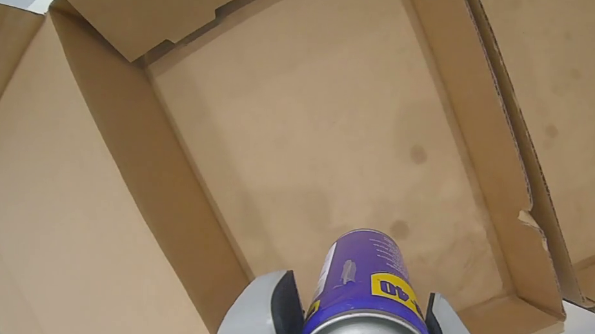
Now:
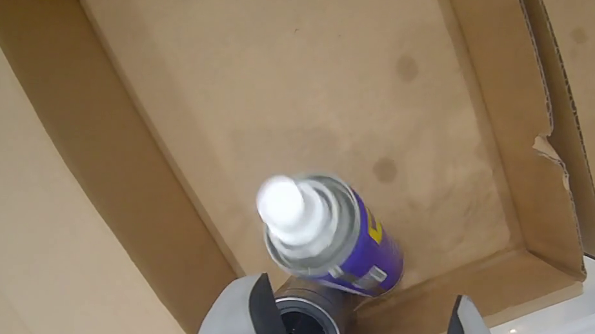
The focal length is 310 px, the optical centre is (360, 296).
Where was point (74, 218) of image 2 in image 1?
[139, 261]
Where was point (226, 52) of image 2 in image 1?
[273, 134]
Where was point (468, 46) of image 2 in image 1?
[465, 138]
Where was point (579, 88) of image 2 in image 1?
[552, 169]
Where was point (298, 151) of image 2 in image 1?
[327, 212]
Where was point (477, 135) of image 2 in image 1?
[473, 203]
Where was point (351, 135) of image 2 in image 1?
[371, 201]
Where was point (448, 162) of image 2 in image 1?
[450, 224]
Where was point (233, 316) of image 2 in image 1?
moved
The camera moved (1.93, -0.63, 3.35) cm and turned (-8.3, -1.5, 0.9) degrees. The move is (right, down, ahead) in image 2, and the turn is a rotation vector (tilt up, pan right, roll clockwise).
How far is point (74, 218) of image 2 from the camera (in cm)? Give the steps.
In image 1: (139, 261)
Lens distortion: too large to triangulate
Depth ≈ 16.9 cm
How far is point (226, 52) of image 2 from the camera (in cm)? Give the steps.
In image 1: (273, 134)
Lens distortion: too large to triangulate
Depth ≈ 18.3 cm
